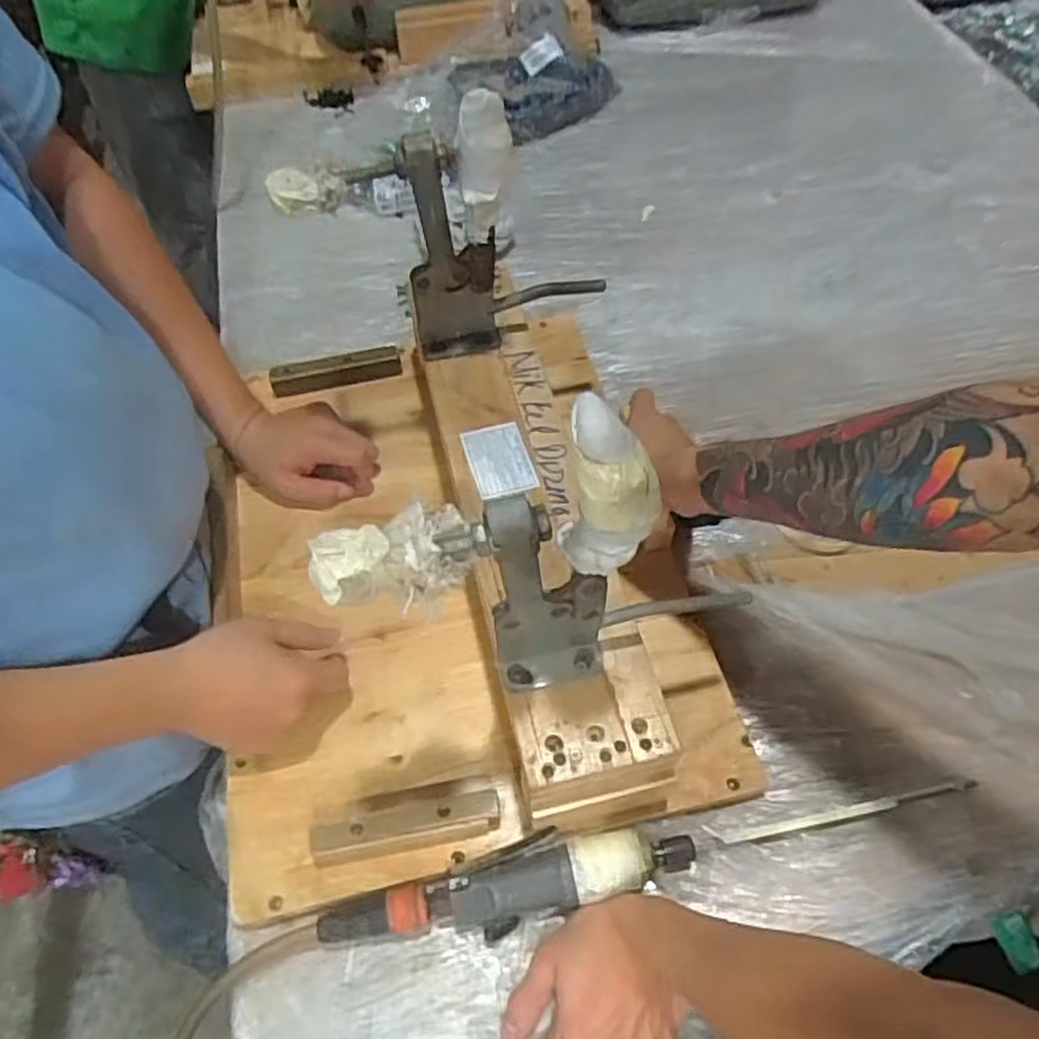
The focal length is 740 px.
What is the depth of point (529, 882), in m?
0.501
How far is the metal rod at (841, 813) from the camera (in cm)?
54.5
